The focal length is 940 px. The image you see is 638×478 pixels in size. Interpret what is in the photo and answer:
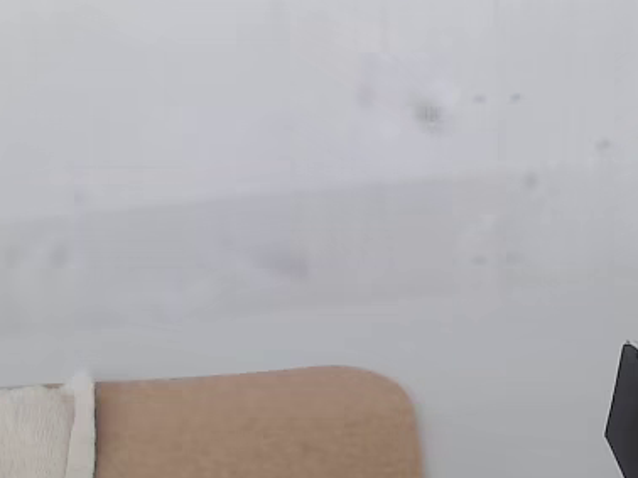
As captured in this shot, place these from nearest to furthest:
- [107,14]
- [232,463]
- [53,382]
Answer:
[232,463]
[53,382]
[107,14]

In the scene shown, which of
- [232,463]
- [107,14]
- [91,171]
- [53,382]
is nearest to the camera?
[232,463]

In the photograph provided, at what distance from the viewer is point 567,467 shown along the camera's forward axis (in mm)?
381

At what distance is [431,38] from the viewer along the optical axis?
706 mm

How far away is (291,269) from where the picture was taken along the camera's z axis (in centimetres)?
81.8

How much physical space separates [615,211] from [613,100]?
0.349ft

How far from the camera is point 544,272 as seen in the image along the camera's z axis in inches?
32.16

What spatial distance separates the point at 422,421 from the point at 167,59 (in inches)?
15.97

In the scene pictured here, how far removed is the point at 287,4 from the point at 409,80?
0.11 metres

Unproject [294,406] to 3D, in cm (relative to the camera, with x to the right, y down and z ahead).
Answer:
(-1.1, 7.8, 43.0)

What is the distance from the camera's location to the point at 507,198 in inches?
30.68

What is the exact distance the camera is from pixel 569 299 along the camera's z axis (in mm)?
492

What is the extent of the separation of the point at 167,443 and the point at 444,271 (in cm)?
44.6

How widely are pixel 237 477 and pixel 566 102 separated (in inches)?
18.49

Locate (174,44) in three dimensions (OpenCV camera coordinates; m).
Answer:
(-0.112, -0.152, 0.706)

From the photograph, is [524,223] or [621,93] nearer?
[621,93]

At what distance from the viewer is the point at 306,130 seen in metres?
0.75

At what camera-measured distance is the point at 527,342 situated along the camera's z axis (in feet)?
1.52

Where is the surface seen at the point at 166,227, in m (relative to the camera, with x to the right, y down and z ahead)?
(-0.131, -0.010, 0.795)

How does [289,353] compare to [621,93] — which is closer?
[289,353]

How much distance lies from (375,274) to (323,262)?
1.87 inches

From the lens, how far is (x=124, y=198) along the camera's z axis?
2.552 ft

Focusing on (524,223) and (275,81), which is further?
(524,223)
